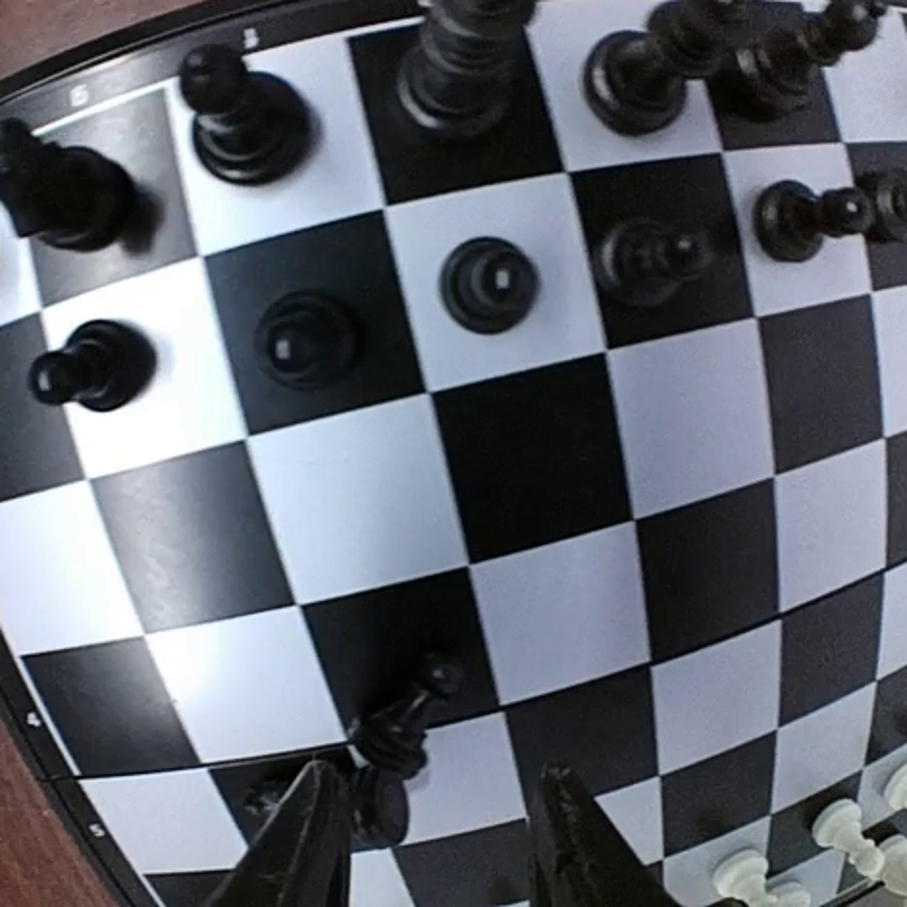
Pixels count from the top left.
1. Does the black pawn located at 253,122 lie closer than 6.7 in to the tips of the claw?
Yes.
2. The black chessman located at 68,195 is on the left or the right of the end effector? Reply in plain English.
The lateral correction needed for the black chessman located at 68,195 is to the left.
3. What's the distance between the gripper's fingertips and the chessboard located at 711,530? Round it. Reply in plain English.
The gap between the jaw tips and the chessboard located at 711,530 is about 7 cm.
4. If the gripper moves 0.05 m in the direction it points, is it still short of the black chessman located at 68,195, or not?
No.
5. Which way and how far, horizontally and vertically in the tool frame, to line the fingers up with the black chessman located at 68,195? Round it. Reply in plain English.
The alignment correction needed for the black chessman located at 68,195 in the gripper's own frame is 6 cm to the left and 9 cm up.
